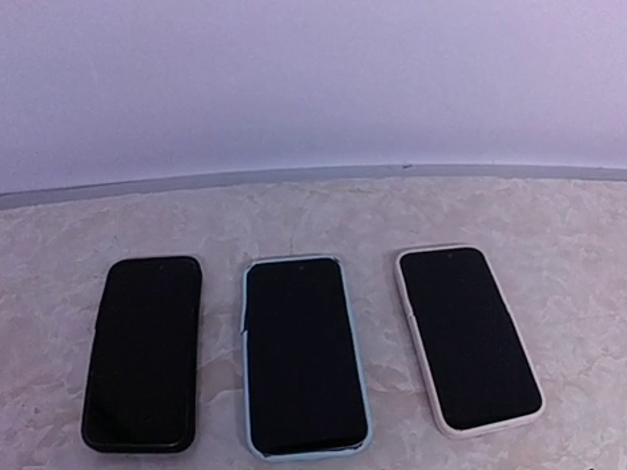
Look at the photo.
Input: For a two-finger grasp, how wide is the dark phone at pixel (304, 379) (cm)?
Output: 7.2cm
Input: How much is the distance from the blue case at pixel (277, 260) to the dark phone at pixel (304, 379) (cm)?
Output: 10.0cm
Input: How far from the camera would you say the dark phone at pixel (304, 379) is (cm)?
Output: 29.2cm
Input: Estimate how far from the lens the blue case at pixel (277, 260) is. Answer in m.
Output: 0.352m
